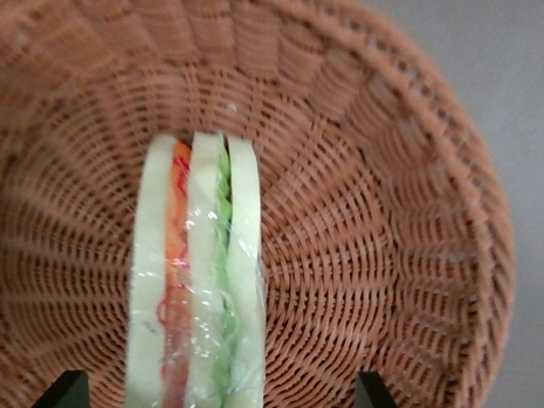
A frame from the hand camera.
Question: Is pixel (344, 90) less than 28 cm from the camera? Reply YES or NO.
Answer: YES

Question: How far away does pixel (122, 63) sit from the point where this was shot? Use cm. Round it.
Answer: About 21 cm.

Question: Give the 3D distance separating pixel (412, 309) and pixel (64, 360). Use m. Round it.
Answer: ~0.19 m

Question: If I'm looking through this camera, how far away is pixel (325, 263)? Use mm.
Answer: 235 mm.

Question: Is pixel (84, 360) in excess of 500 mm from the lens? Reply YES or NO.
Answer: NO

